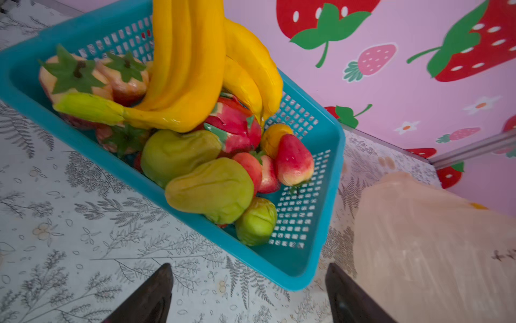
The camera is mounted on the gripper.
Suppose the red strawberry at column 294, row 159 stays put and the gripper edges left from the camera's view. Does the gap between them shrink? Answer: no
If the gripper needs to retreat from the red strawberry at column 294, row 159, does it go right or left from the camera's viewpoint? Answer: left
